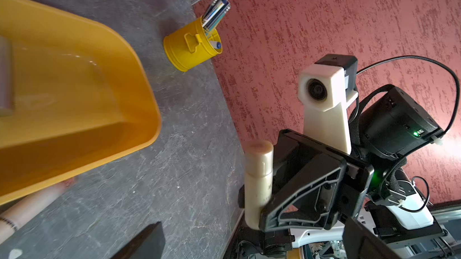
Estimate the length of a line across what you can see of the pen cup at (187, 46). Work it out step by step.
Physical span ~ 14.8 cm
Opposite edges: (168, 57), (217, 31)
Span in pixels = sqrt((217 - 168)**2 + (57 - 31)**2) = 55 px
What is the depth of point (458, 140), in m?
0.642
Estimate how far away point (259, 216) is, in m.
0.138
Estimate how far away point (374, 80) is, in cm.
66.9
